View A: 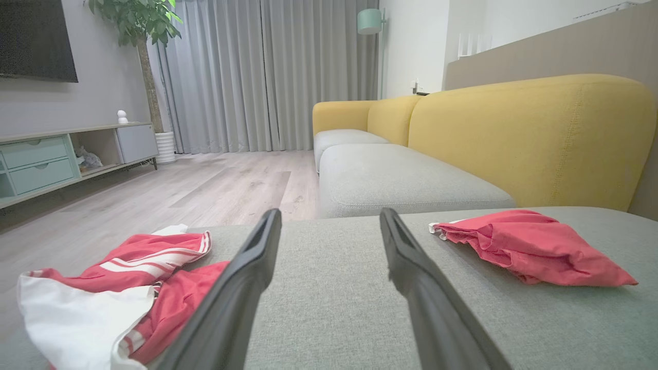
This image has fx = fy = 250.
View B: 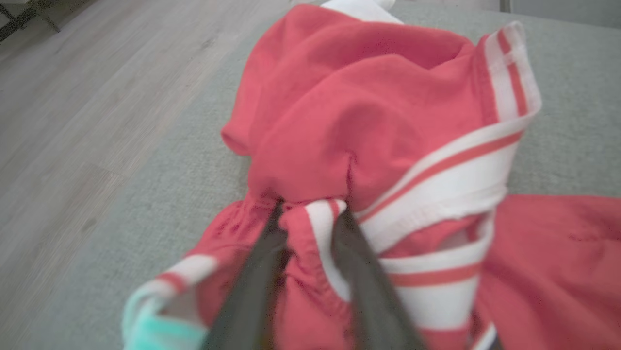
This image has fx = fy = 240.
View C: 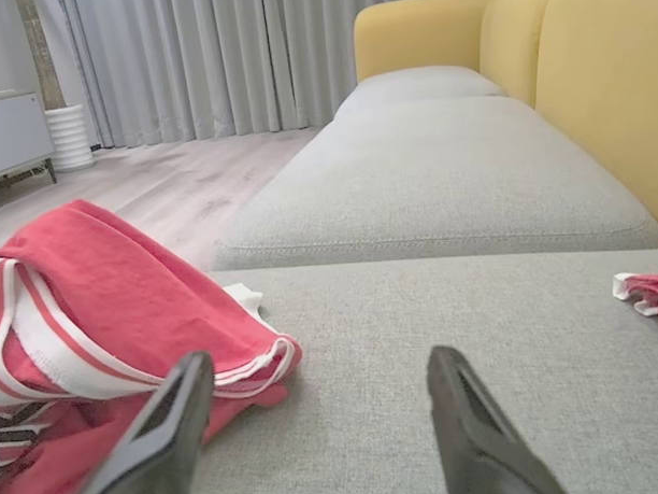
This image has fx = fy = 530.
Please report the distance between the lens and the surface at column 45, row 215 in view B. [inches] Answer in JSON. {"value_in": 22.0}
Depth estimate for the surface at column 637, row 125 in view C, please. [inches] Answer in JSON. {"value_in": 31.6}
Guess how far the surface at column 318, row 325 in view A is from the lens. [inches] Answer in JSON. {"value_in": 9.6}
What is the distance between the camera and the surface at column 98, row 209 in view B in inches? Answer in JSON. {"value_in": 22.0}
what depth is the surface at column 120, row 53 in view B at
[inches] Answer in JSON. {"value_in": 33.4}
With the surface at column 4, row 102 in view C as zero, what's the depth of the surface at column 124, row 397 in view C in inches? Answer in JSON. {"value_in": -95.7}
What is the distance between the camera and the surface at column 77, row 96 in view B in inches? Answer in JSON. {"value_in": 29.8}
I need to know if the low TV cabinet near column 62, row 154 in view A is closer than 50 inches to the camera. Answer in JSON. {"value": false}
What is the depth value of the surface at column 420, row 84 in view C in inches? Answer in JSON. {"value_in": 79.0}
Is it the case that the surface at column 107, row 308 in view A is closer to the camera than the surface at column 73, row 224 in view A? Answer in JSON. {"value": true}
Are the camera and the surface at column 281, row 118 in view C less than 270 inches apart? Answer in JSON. {"value": true}
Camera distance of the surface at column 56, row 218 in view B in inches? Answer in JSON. {"value_in": 21.8}
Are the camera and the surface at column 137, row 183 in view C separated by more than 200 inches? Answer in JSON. {"value": false}
